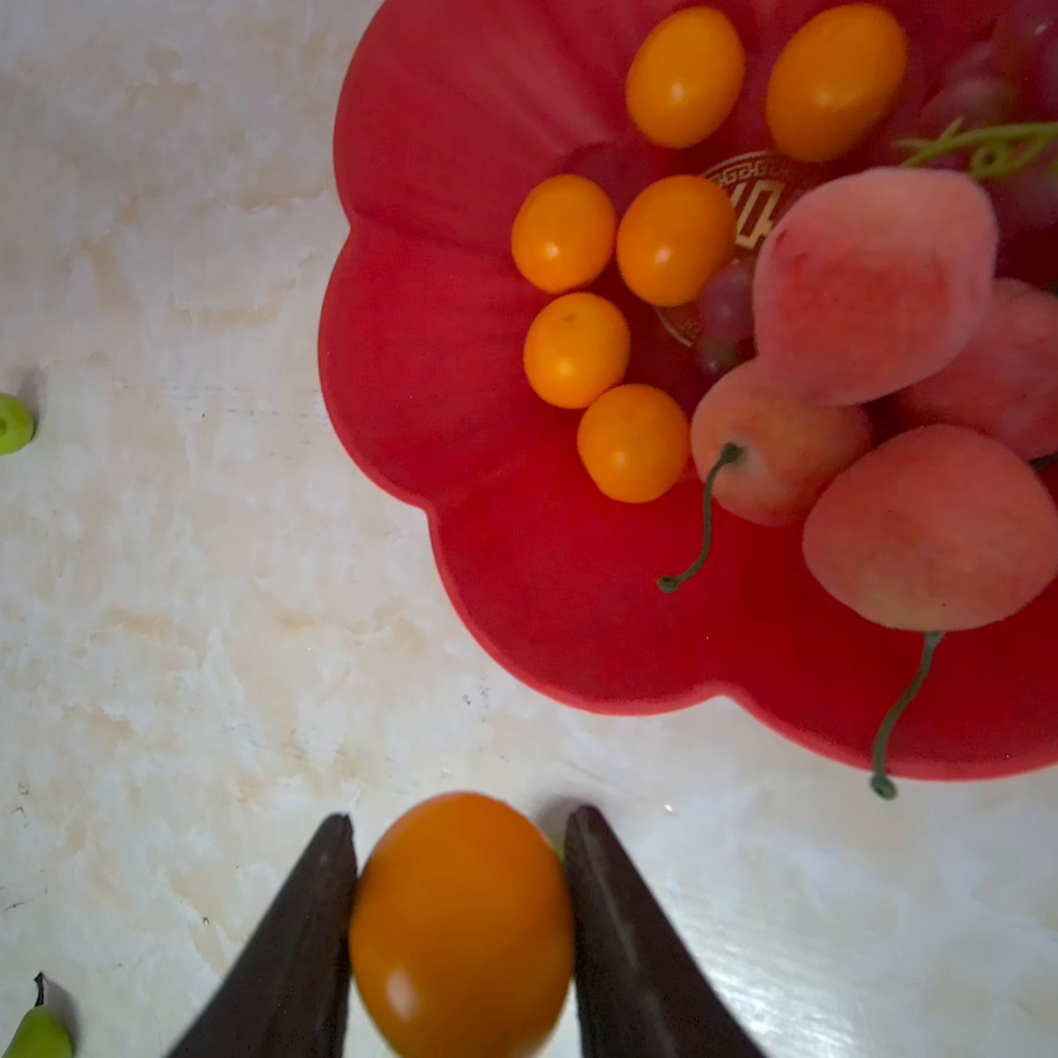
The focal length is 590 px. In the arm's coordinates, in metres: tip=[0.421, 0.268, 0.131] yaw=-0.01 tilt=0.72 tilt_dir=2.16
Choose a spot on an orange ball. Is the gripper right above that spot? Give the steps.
Orange ball: at (463, 905)
Spot straight below the gripper: (456, 841)
Error right in the image ≈ 0.008 m
Error up in the image ≈ 0.000 m
Image right, in the arm's axes = (cos(yaw), sin(yaw)) = (cos(-0.01), sin(-0.01)) = (1.000, -0.010)
Image up, in the arm's axes = (-sin(yaw), cos(yaw)) = (0.010, 1.000)
Move = error right × image right + error up × image up = 0.008 × (1.000, -0.010) + 0.000 × (0.010, 1.000) = (0.008, 0.000) m
New position = tip + move = (0.421, 0.268) + (0.008, 0.000) = (0.429, 0.268) m
Distance to move = √(0.008² + 0.000²) = 0.008 m
Lined up (within 0.02 m)? 0.008 < 0.02, so yes
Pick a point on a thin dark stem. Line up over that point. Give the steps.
Thin dark stem: at (934, 637)
Spot straight below the gripper: (456, 841)
Error right in the image ≈ 0.080 m
Error up in the image ≈ 0.027 m
Image right, in the arm's axes = (cos(yaw), sin(yaw)) = (cos(-0.01), sin(-0.01)) = (1.000, -0.010)
Image up, in the arm's axes = (-sin(yaw), cos(yaw)) = (0.010, 1.000)
Move = error right × image right + error up × image up = 0.080 × (1.000, -0.010) + 0.027 × (0.010, 1.000) = (0.080, 0.026) m
New position = tip + move = (0.421, 0.268) + (0.080, 0.026) = (0.501, 0.294) m
Distance to move = √(0.080² + 0.026²) = 0.084 m
Lined up already (within 0.02 m)? 0.084 ≥ 0.02, so no
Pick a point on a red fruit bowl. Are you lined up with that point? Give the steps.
Red fruit bowl: at (480, 104)
Spot straight below the gripper: (456, 841)
Error right in the image ≈ -0.028 m (as if seen from straight overhead; perspective puts the point's pixel right of the landing spot)
Error up in the image ≈ 0.183 m
Image right, in the arm's axes = (cos(yaw), sin(yaw)) = (cos(-0.01), sin(-0.01)) = (1.000, -0.010)
Image up, in the arm's axes = (-sin(yaw), cos(yaw)) = (0.010, 1.000)
Move = error right × image right + error up × image up = -0.028 × (1.000, -0.010) + 0.183 × (0.010, 1.000) = (-0.026, 0.183) m
New position = tip + move = (0.421, 0.268) + (-0.026, 0.183) = (0.395, 0.451) m
Distance to move = √((-0.026)² + 0.183²) = 0.185 m
Lined up (within 0.02 m)? 0.185 ≥ 0.02, so no
